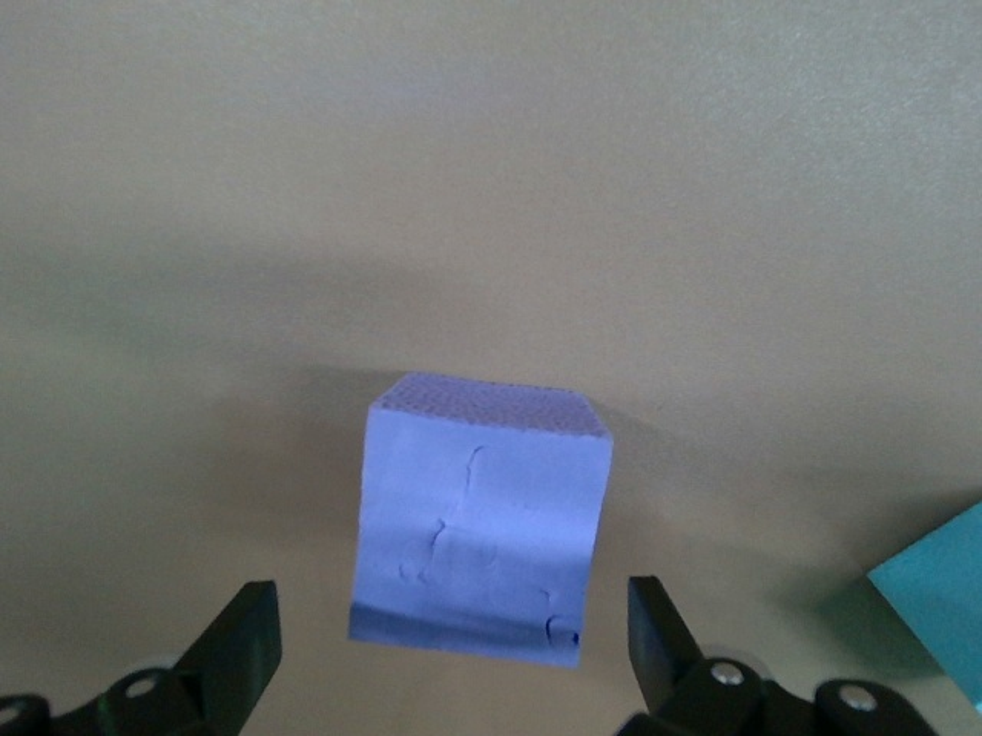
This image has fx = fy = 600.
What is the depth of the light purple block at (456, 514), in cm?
13.5
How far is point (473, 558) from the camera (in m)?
0.135
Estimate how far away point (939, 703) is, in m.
0.226
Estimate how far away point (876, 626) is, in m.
0.217
